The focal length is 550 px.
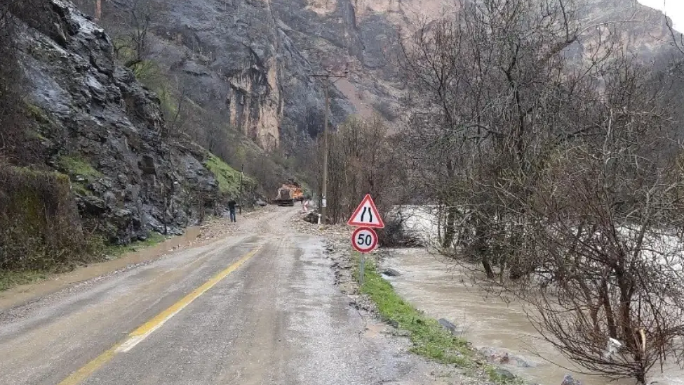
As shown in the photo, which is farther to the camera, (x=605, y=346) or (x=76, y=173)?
(x=76, y=173)

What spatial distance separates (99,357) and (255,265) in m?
8.90

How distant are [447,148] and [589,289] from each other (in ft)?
25.9

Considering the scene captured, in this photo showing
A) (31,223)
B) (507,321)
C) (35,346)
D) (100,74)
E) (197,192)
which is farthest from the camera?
(197,192)

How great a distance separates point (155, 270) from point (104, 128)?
28.9ft

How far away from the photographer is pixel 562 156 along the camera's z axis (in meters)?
8.17

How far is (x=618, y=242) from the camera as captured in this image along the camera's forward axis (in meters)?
6.66

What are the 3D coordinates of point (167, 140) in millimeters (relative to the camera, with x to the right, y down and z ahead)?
(-10449, -3091, 32822)

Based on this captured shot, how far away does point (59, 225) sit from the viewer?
13362 millimetres

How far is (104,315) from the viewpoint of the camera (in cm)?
774

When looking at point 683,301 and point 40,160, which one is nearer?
point 683,301

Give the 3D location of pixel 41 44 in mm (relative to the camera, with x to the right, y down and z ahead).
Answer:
(-10384, -5098, 18821)

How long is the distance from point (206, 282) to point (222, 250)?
7.20m

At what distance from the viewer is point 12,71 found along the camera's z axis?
14396mm

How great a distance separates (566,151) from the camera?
8374mm

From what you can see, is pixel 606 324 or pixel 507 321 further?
pixel 507 321

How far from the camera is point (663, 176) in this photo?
7760mm

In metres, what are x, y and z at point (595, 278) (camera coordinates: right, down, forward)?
(3.28, 1.11, 7.17)

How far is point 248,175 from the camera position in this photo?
6649 centimetres

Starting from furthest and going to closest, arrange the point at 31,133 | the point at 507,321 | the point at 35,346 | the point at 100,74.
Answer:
the point at 100,74, the point at 31,133, the point at 507,321, the point at 35,346

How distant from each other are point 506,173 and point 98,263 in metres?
10.4

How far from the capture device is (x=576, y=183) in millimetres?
6992

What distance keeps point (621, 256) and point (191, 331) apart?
5344 millimetres
